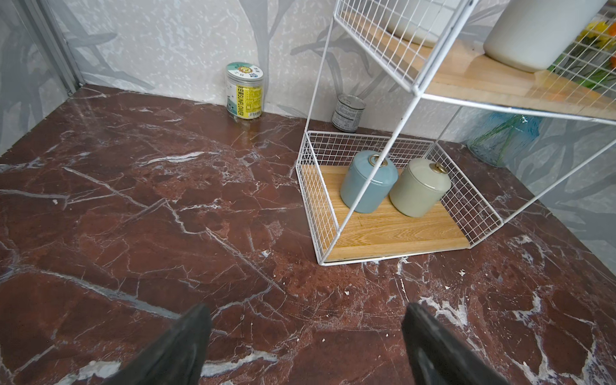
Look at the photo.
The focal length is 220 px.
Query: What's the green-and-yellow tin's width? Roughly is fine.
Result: 8 cm
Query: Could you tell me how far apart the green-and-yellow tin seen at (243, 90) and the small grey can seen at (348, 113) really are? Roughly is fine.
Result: 25 cm
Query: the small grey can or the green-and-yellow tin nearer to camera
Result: the green-and-yellow tin
